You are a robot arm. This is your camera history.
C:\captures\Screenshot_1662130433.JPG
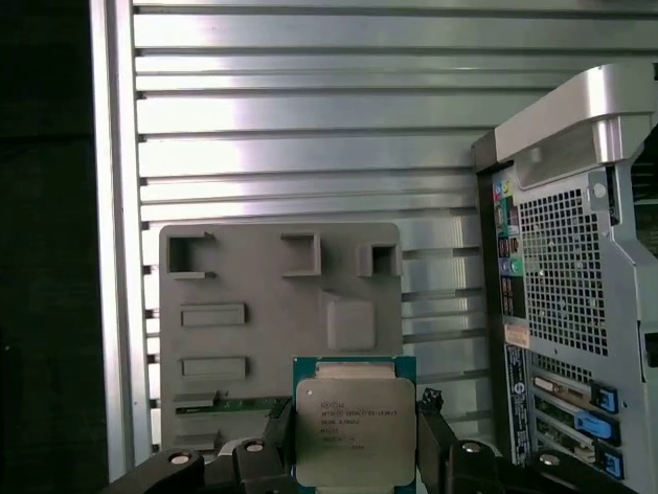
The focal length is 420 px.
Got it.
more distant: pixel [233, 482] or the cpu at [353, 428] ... cpu at [353, 428]
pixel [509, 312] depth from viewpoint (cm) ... 37.1
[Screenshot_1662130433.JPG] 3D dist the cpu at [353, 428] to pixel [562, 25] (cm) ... 46.2
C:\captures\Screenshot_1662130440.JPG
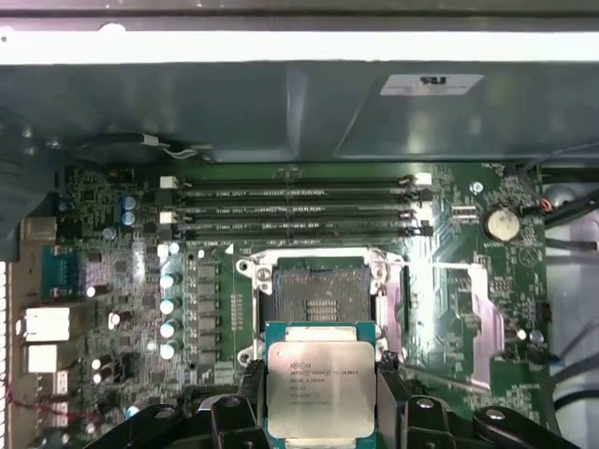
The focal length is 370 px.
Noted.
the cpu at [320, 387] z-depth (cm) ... 14.6
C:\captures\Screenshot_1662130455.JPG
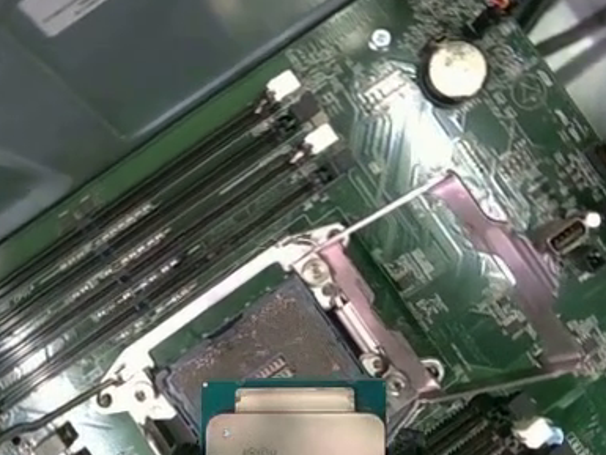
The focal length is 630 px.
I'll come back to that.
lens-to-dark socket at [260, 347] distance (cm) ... 20.6
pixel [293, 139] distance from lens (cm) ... 20.7
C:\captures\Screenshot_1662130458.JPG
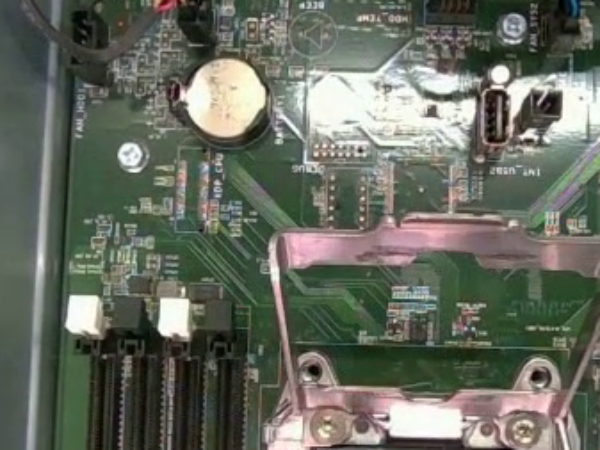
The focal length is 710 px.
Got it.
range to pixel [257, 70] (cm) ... 18.1
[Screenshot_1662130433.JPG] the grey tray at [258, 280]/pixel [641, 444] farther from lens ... grey tray at [258, 280]
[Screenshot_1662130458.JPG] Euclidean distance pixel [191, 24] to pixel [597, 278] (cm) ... 11.8
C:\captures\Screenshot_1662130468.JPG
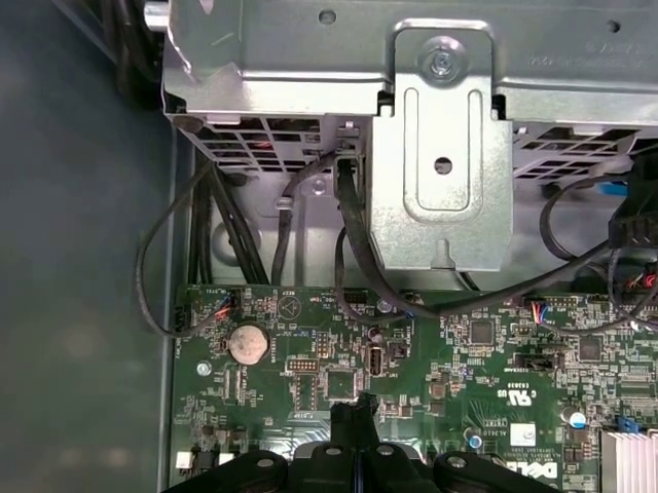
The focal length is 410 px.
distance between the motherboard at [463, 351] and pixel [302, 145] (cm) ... 13.6
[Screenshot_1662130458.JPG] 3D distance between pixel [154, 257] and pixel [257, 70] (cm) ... 5.3
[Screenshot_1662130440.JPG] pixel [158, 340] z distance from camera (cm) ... 22.5
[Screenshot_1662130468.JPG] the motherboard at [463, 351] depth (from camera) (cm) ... 21.8
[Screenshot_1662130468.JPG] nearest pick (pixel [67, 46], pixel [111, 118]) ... pixel [67, 46]
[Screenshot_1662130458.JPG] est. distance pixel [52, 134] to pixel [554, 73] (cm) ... 12.7
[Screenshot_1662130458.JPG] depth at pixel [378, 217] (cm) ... 17.8
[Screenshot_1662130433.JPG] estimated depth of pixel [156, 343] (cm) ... 36.7
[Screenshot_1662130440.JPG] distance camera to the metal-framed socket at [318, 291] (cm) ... 22.5
